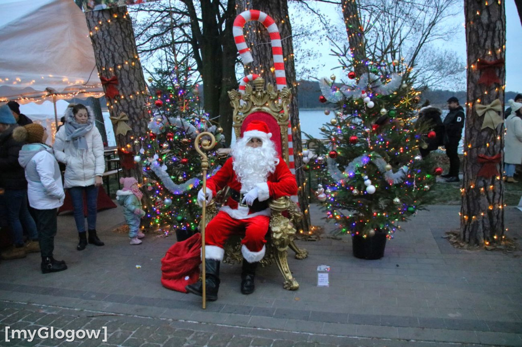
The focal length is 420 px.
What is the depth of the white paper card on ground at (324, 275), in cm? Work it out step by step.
Endpoints: (323, 264), (322, 286)
Real size ≈ 24.7 cm
Apparent size = √((323 − 322)² + (286 − 264)²) = 22 px
Depth = focal length × real size / apparent size = 420 × 24.7 / 22 = 471.5 cm
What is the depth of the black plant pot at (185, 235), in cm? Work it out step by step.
Endpoints: (175, 231), (196, 232)
Real size ≈ 29.7 cm
Apparent size = √((196 − 175)² + (232 − 231)²) = 21 px
Depth = focal length × real size / apparent size = 420 × 29.7 / 21 = 594.0 cm
